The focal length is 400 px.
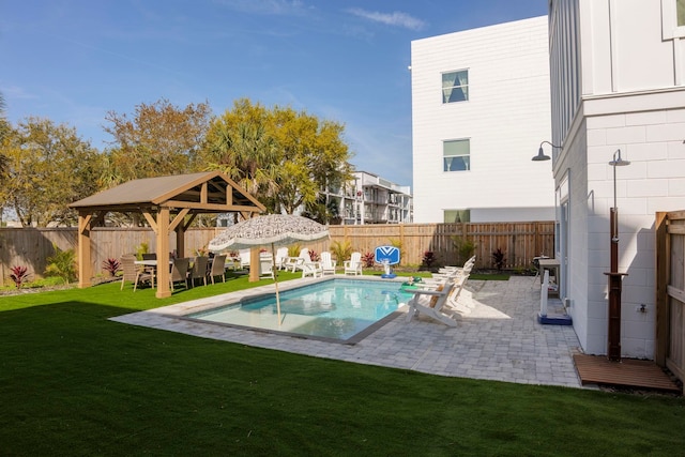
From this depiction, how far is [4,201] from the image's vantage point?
20078mm

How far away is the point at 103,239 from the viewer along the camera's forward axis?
16.4 metres

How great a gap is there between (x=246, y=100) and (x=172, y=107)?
5.79m

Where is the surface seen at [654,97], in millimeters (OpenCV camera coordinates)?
(4110, -1720, 5320)

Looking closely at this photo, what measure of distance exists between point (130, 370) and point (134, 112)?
24.1m

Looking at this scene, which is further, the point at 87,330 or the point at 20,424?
the point at 87,330

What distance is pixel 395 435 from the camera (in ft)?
11.3

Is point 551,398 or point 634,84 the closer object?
point 551,398

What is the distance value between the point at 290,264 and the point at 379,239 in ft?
15.5

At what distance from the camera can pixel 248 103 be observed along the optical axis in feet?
98.4

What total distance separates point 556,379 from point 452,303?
4.13m

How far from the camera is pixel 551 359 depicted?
575 cm

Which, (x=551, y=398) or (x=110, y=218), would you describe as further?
(x=110, y=218)

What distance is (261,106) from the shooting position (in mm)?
30125

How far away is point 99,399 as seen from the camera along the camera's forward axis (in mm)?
4172

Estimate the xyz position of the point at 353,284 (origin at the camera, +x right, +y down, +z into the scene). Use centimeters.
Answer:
(42, 209, 1513)

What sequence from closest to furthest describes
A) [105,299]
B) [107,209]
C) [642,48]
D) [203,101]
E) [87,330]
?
[642,48]
[87,330]
[105,299]
[107,209]
[203,101]

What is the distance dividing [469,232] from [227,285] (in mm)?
10638

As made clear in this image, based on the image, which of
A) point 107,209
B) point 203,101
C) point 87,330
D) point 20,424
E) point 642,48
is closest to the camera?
point 20,424

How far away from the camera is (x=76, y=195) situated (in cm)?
2431

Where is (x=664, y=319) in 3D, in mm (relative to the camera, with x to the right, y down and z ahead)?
(4066, 1150, 5105)

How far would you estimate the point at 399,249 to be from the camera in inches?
755

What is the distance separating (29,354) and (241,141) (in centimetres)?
1555
